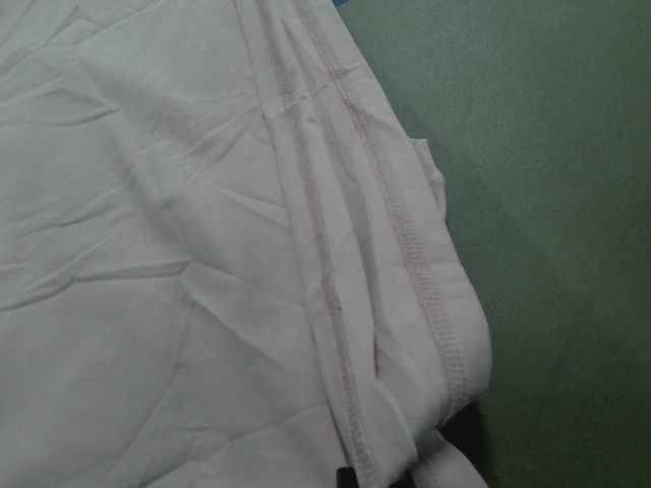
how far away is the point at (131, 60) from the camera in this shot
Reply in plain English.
The z-distance from the camera to the point at (131, 60) is 296 millimeters.

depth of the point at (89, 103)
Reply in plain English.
From where the picture was taken, the point at (89, 103) is about 294 millimeters away.

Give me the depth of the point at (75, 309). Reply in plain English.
The distance between the camera and the point at (75, 309) comes out to 250 millimeters.

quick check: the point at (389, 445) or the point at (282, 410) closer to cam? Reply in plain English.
In this photo, of the point at (389, 445) and the point at (282, 410), the one closer to the camera is the point at (389, 445).

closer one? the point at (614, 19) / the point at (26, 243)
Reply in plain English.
Of the point at (614, 19) and the point at (26, 243), nearest the camera position is the point at (614, 19).

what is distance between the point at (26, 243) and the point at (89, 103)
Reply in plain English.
The distance from the point at (26, 243) to the point at (89, 103) is 94 millimeters.

